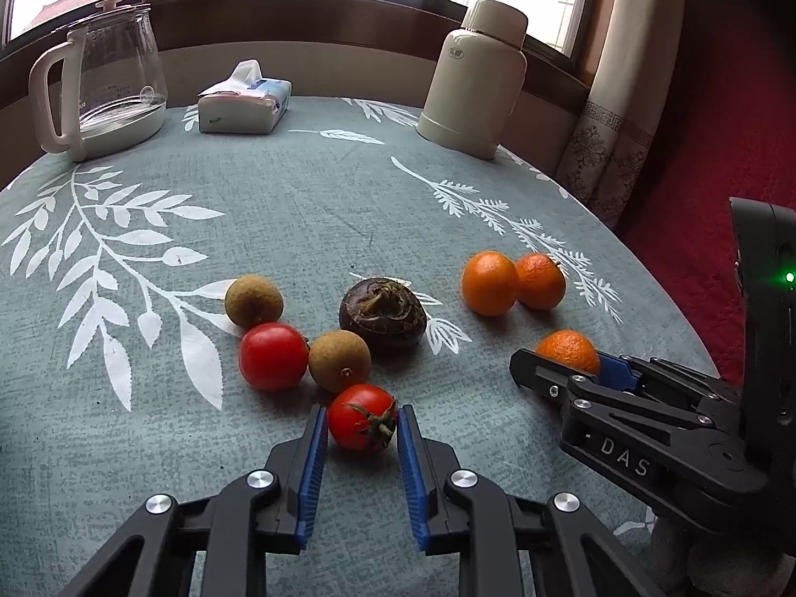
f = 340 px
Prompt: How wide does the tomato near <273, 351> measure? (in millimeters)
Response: 28 millimetres

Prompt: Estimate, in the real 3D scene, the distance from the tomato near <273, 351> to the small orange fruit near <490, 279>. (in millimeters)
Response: 123 millimetres

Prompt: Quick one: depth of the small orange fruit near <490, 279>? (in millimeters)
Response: 179 millimetres

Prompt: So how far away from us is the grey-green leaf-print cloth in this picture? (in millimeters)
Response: 123 millimetres

